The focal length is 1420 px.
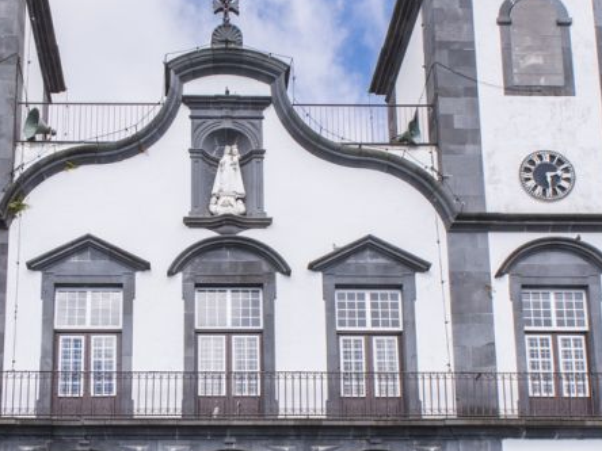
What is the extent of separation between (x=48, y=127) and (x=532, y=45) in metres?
8.64

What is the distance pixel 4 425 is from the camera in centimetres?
2147

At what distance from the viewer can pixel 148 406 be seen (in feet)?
72.8

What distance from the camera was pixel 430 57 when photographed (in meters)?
25.2

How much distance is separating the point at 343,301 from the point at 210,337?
227 cm

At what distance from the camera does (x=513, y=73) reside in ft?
81.4

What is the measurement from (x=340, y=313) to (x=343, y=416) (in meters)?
1.77

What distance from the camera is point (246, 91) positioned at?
2430 centimetres

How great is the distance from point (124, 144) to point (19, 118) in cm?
221

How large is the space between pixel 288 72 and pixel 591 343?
6.85 meters

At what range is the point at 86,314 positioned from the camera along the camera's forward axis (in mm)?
22781

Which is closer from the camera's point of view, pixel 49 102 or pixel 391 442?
pixel 391 442

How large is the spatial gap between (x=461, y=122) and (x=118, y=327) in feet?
22.4

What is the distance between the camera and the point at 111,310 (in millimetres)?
22883

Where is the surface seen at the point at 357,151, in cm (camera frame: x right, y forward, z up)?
(94, 2393, 125)

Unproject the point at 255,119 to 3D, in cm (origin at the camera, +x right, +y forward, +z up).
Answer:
(-77, 2415, 180)

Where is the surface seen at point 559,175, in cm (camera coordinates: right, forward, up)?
(434, 2418, 84)

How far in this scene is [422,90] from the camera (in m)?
25.9

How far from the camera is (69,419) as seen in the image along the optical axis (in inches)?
850
